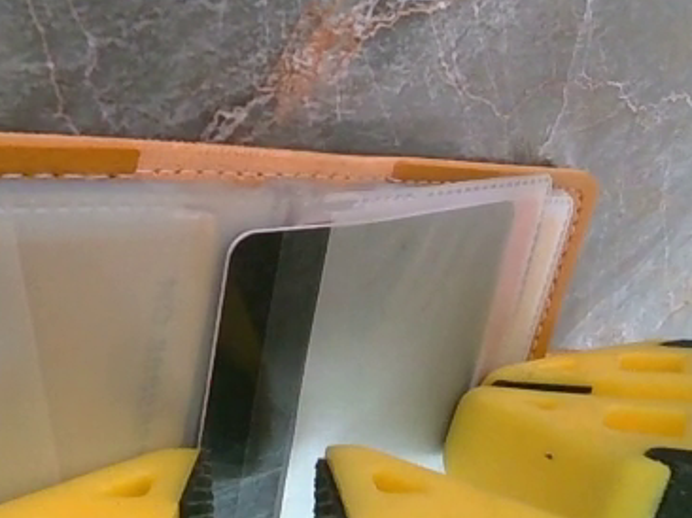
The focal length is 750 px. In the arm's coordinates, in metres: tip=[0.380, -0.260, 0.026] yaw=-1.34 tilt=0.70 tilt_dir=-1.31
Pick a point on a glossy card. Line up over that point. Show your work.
Glossy card: at (269, 356)
Going straight down, the gripper lands at: (231, 454)
Gap right in the picture ≈ 0.007 m
Gap up in the picture ≈ 0.013 m
Picture right, in the arm's axes = (cos(yaw), sin(yaw)) = (cos(-1.34), sin(-1.34)) = (0.229, -0.973)
Picture up, in the arm's axes = (-sin(yaw), cos(yaw)) = (0.973, 0.229)
Move = gap right * picture right + gap up * picture up = 0.007 * (0.229, -0.973) + 0.013 * (0.973, 0.229) = (0.014, -0.004) m
Goal = tip + move = (0.380, -0.260) + (0.014, -0.004) = (0.394, -0.264) m
Length of the move = sqrt(0.014^2 + (-0.004)^2) = 0.015 m
Lined up to begin with (within 0.02 m)? 0.015 < 0.02, so yes
